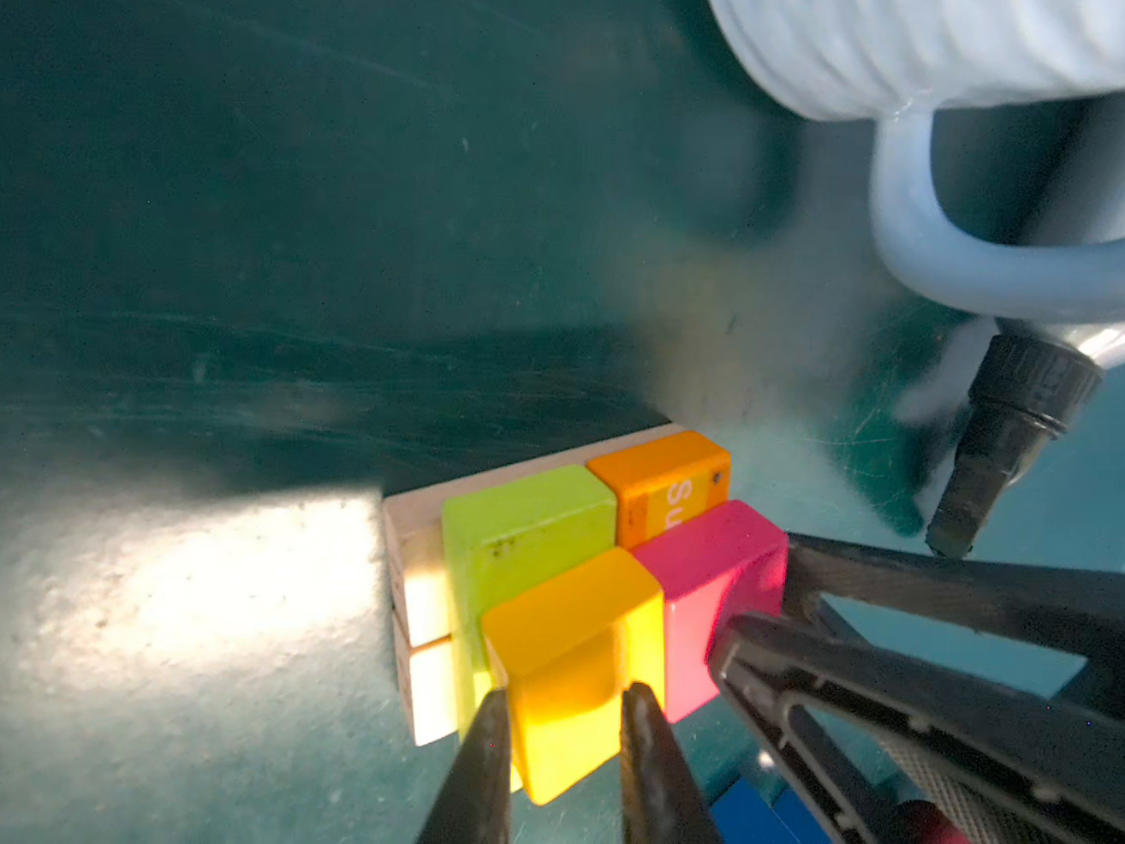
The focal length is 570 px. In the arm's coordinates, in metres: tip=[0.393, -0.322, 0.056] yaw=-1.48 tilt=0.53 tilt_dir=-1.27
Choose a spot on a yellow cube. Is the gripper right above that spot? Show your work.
Yellow cube: pixel (573, 638)
Going straight down, the gripper lands at: (554, 710)
Error right in the picture ≈ 0.005 m
Error up in the picture ≈ 0.010 m
Picture right, in the arm's axes = (cos(yaw), sin(yaw)) = (cos(-1.48), sin(-1.48)) = (0.091, -0.996)
Picture up, in the arm's axes = (-sin(yaw), cos(yaw)) = (0.996, 0.091)
Move = error right * picture right + error up * picture up = 0.005 * (0.091, -0.996) + 0.010 * (0.996, 0.091) = (0.010, -0.004) m
Goal = tip + move = (0.393, -0.322) + (0.010, -0.004) = (0.403, -0.326) m
Distance to move = sqrt(0.010^2 + (-0.004)^2) = 0.011 m
Lined up (within 0.02 m)? 0.011 < 0.02, so yes
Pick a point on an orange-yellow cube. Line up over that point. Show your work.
Orange-yellow cube: pixel (670, 478)
Going straight down, the gripper lands at: (554, 710)
Error right in the picture ≈ 0.037 m
Error up in the picture ≈ 0.022 m
Picture right, in the arm's axes = (cos(yaw), sin(yaw)) = (cos(-1.48), sin(-1.48)) = (0.091, -0.996)
Picture up, in the arm's axes = (-sin(yaw), cos(yaw)) = (0.996, 0.091)
Move = error right * picture right + error up * picture up = 0.037 * (0.091, -0.996) + 0.022 * (0.996, 0.091) = (0.025, -0.035) m
Goal = tip + move = (0.393, -0.322) + (0.025, -0.035) = (0.418, -0.357) m
Distance to move = sqrt(0.025^2 + (-0.035)^2) = 0.043 m
Lined up already (within 0.02 m)? 0.043 >= 0.02, so no
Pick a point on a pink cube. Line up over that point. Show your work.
Pink cube: pixel (716, 563)
Going straight down, the gripper lands at: (554, 710)
Error right in the picture ≈ 0.040 m
Error up in the picture ≈ 0.008 m
Picture right, in the arm's axes = (cos(yaw), sin(yaw)) = (cos(-1.48), sin(-1.48)) = (0.091, -0.996)
Picture up, in the arm's axes = (-sin(yaw), cos(yaw)) = (0.996, 0.091)
Move = error right * picture right + error up * picture up = 0.040 * (0.091, -0.996) + 0.008 * (0.996, 0.091) = (0.012, -0.039) m
Goal = tip + move = (0.393, -0.322) + (0.012, -0.039) = (0.405, -0.361) m
Distance to move = sqrt(0.012^2 + (-0.039)^2) = 0.041 m
Lined up already (within 0.02 m)? 0.041 >= 0.02, so no
